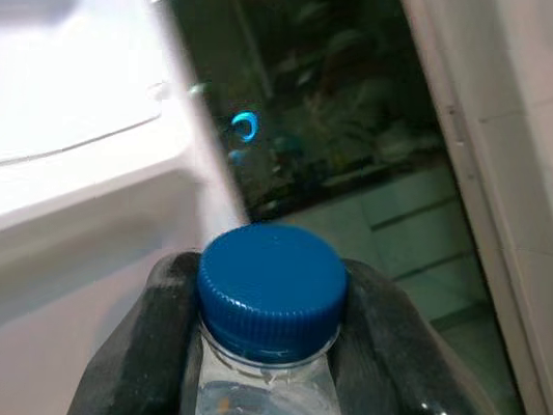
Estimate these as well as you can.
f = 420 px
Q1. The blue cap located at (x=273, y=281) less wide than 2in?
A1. yes

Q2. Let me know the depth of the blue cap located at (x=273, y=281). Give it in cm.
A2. 7.5cm

